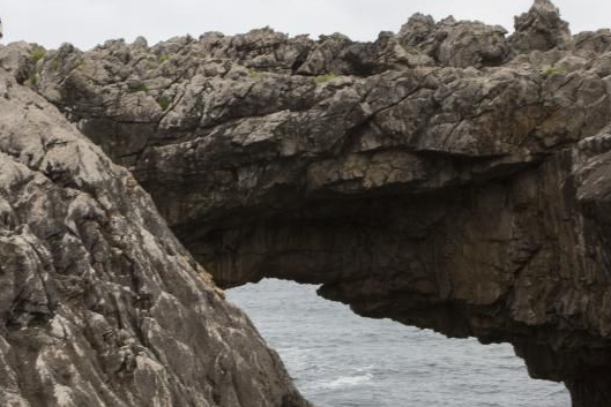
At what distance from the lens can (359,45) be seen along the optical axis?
151 ft

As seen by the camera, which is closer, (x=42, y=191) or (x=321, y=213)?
(x=42, y=191)

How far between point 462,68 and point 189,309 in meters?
17.9

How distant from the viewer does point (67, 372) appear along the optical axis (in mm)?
26590

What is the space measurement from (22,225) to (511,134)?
19589mm

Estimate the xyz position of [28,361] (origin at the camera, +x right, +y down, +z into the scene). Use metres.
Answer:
(-7.17, 4.10, 26.45)

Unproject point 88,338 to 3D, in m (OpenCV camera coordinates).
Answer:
(-6.10, 3.80, 28.83)

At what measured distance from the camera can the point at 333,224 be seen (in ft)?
154

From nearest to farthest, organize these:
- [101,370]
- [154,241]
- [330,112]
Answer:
1. [101,370]
2. [154,241]
3. [330,112]

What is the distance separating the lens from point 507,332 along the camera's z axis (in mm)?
44751

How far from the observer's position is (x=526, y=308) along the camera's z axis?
139 feet

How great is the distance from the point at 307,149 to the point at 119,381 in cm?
1603

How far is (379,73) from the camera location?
148ft

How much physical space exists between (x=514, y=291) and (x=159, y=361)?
717 inches

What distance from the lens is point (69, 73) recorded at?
44578 millimetres

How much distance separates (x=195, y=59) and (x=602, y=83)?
1724 centimetres

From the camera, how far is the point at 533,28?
4654 cm

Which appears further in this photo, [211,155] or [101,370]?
[211,155]

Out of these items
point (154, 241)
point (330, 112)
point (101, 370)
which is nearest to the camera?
point (101, 370)

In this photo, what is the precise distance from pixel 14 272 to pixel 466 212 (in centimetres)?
2155

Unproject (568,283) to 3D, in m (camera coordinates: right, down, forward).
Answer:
(10.27, 3.12, 41.00)

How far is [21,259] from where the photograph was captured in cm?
2836

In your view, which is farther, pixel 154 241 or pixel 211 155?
pixel 211 155
